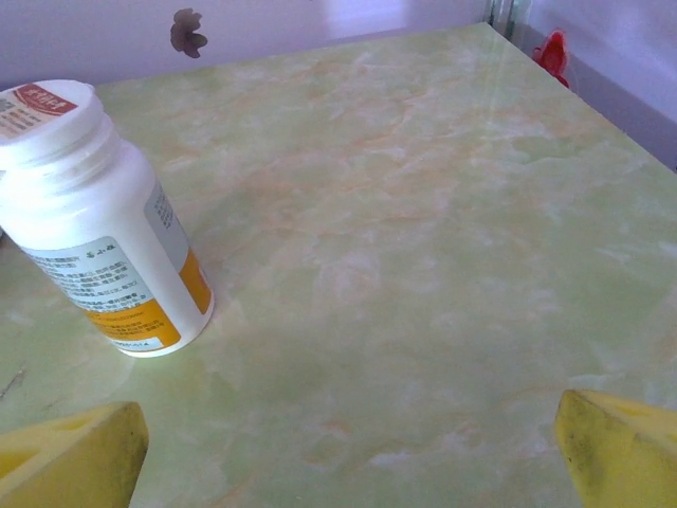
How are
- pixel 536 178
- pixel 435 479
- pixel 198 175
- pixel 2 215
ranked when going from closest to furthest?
1. pixel 2 215
2. pixel 435 479
3. pixel 536 178
4. pixel 198 175

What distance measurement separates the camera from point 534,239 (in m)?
0.217

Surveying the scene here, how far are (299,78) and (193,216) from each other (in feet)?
0.586

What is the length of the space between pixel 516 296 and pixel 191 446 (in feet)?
0.507

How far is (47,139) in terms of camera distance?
111mm

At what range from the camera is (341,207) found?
242 millimetres

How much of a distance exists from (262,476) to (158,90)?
13.18 inches

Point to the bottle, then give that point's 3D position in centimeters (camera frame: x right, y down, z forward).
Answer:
(95, 233), at (-7.7, -0.7, 12.7)

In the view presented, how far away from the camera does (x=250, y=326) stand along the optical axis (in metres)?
0.192

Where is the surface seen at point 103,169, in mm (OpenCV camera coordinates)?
(-72, -26, 124)

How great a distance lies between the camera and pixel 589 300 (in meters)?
0.190

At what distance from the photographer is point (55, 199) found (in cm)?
11.8

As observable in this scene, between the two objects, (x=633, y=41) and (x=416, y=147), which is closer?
(x=416, y=147)

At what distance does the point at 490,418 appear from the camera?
15.8cm

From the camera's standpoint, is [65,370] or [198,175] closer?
[65,370]

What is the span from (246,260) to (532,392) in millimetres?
148

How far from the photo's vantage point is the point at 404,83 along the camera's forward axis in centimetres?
33.9

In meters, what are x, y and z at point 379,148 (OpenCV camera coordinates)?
(0.026, -0.072, 0.280)
